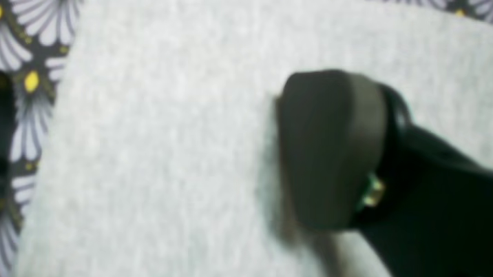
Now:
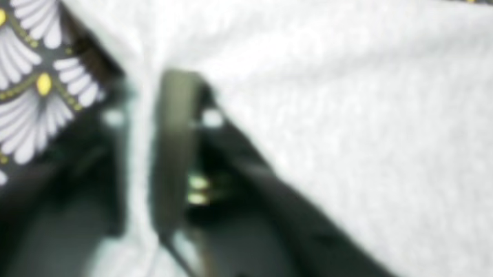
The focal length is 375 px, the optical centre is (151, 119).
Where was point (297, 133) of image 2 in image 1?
hidden
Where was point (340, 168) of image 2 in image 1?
hidden
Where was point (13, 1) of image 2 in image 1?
out of view
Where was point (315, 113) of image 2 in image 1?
hidden
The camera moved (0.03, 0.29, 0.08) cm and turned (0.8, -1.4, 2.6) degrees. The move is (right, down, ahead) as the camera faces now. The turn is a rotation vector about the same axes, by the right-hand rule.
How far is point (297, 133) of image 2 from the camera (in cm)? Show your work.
Same point in image 1: hidden, so can't triangulate
Estimated depth ≈ 11.3 cm
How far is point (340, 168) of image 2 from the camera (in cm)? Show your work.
Same point in image 1: hidden, so can't triangulate
Estimated depth ≈ 11.3 cm
